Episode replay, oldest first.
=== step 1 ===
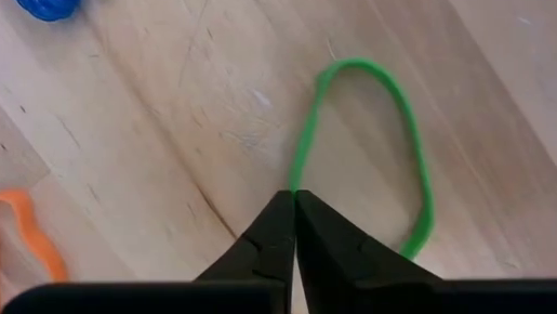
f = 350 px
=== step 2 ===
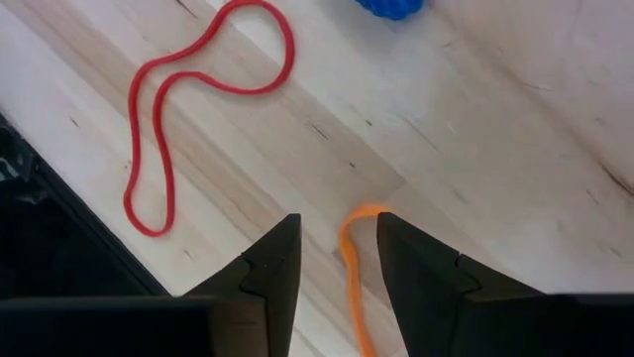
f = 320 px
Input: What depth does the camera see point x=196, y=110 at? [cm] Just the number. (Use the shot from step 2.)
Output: 14.0
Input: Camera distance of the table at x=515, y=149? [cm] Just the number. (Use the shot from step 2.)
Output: 9.7
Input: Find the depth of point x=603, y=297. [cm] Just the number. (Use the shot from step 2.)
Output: 3.8
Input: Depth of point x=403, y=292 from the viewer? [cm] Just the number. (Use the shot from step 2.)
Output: 8.4
